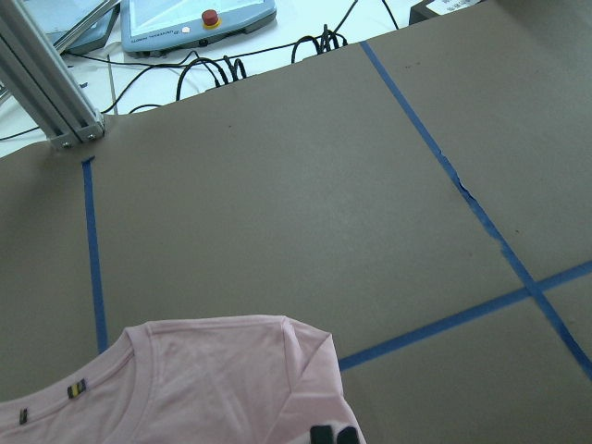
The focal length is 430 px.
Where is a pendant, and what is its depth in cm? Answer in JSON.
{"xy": [199, 20], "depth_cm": 80.9}
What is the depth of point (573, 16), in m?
0.59
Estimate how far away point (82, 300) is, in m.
0.44
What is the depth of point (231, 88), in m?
0.58
